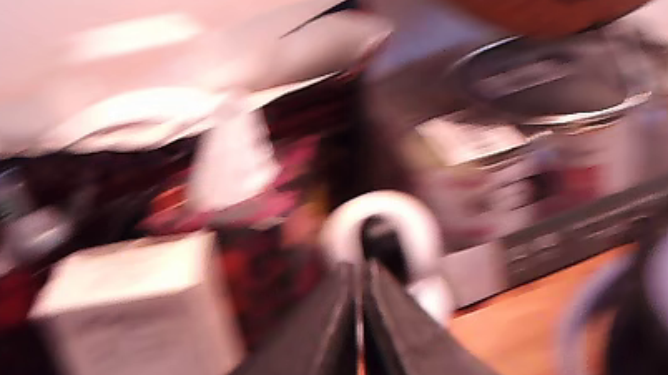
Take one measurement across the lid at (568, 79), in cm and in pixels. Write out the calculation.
Physical size ≈ 15.5 cm
Opposite edges: (464, 89), (646, 73)
Apparent size = sqrt((646 - 464)^2 + (89 - 73)^2) = 183 px
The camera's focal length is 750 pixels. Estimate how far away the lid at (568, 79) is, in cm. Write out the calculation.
Distance = focal length * physical size / apparent size = 750 * 15.5 / 183 = 63.5 cm
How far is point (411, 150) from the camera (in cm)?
60.3
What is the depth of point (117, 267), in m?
0.427
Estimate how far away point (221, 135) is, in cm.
47.1
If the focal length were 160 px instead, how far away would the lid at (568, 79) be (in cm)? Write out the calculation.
Distance = focal length * physical size / apparent size = 160 * 15.5 / 183 = 13.6 cm
